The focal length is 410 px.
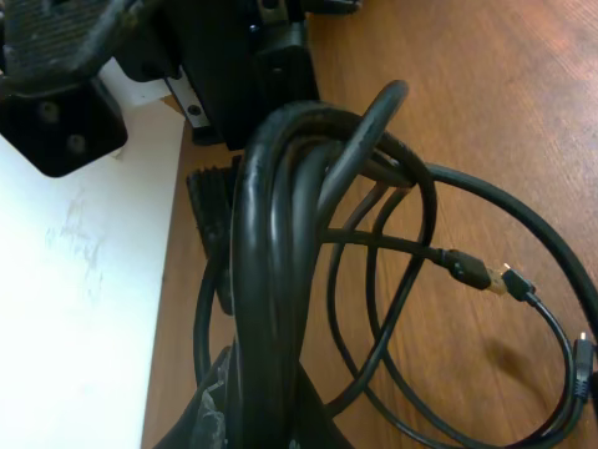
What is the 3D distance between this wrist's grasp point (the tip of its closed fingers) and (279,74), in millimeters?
102

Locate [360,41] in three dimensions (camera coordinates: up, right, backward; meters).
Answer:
(0.288, 0.096, -0.647)

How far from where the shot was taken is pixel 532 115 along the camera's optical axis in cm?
41.3

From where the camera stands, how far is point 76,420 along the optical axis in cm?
50.8

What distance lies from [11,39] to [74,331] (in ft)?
1.934

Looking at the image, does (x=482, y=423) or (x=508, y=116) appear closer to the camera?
(x=482, y=423)

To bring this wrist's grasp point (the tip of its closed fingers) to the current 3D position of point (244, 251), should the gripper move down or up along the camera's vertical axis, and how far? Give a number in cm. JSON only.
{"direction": "up", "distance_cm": 2.9}

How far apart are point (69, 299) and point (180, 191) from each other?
1.057ft

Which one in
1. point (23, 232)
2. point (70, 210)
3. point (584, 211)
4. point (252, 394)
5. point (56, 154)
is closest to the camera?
point (252, 394)

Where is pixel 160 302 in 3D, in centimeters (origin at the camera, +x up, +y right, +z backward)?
(-13.6, -24.3, -68.7)

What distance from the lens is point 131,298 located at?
64.9 cm

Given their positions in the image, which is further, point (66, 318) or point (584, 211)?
point (66, 318)

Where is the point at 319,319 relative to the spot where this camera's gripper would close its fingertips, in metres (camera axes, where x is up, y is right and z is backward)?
(-0.075, 0.031, -0.370)

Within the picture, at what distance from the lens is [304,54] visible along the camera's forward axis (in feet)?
0.463

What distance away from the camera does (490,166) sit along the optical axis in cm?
41.8

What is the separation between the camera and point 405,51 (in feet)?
1.872

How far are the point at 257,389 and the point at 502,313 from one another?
0.340 meters

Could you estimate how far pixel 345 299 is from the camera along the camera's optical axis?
0.456 metres

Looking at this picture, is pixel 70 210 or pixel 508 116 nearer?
pixel 508 116

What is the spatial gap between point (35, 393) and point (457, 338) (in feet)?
1.639

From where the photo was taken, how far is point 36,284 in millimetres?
534

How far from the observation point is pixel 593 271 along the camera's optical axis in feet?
1.072

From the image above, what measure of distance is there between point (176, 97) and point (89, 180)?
0.591 meters

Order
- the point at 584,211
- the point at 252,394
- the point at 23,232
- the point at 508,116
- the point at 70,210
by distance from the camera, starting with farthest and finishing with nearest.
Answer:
the point at 70,210 > the point at 23,232 > the point at 508,116 > the point at 584,211 > the point at 252,394

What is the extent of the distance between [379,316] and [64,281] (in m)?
0.454

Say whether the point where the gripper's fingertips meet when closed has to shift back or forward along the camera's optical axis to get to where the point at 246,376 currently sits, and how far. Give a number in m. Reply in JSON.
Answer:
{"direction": "back", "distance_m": 0.028}

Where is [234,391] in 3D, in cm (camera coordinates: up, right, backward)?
(-2.8, -1.1, -6.8)
